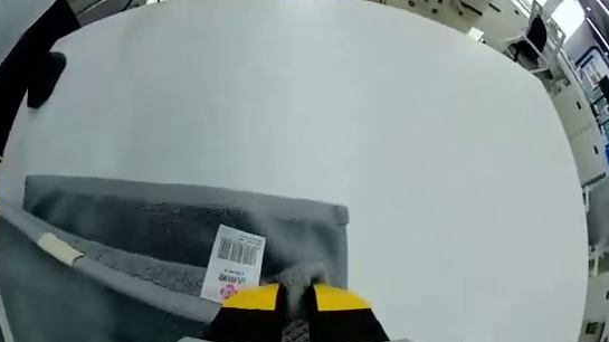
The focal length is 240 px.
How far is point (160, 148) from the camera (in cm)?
16.5
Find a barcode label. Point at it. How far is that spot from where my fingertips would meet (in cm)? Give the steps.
Where the fingertips would meet: at (308, 276), depth ≈ 12.8 cm
Barcode label: at (235, 252), depth ≈ 13.2 cm
Ahead = object depth - fingertip depth = 13.2 - 12.8 = 0.4 cm
Right of the fingertips ≈ -4.3 cm
Down from the fingertips ≈ -1.3 cm
Total distance = √(ahead² + right² + down²) = √(0.4² + (-4.3)² + (-1.3)²) = 4.5 cm
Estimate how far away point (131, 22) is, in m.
0.218
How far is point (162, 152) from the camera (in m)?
0.164
